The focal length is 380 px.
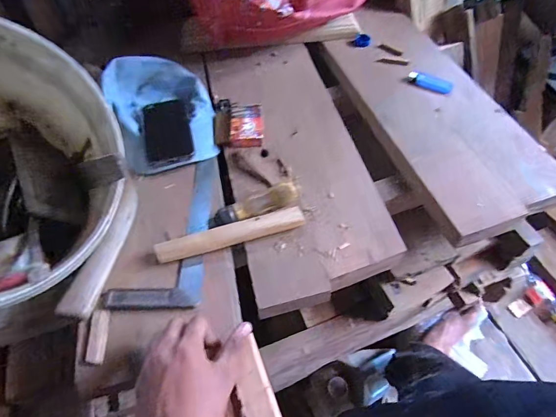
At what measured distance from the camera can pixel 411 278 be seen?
2.110 ft

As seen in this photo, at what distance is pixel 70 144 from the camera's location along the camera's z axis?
580 mm

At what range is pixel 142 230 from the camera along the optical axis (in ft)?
1.73

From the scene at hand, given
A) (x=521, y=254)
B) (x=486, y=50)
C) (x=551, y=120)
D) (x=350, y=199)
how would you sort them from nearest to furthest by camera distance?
(x=350, y=199) < (x=521, y=254) < (x=486, y=50) < (x=551, y=120)

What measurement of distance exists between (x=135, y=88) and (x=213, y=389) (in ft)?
1.78

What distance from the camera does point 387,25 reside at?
88.3 cm

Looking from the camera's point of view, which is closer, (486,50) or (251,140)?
(251,140)

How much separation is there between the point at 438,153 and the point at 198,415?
0.52 m

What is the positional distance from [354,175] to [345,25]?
0.44 metres

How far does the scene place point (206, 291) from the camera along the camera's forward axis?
1.579 ft

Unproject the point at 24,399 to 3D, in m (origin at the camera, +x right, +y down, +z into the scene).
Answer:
(-0.351, 0.264, 0.529)

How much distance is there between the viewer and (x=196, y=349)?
376mm

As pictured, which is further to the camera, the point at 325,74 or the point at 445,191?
the point at 325,74

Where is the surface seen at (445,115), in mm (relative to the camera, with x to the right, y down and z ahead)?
(298, -165, 677)

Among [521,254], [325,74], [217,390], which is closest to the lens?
[217,390]

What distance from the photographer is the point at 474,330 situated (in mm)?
1054

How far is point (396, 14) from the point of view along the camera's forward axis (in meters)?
0.91

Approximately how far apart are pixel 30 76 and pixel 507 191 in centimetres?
66.6

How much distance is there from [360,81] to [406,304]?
420 mm

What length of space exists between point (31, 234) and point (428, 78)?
27.82 inches

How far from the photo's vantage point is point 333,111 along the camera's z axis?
0.68 metres

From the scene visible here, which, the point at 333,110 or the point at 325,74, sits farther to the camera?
the point at 325,74

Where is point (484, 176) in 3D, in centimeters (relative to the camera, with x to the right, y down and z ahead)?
(32.0, -5.0, 59.0)
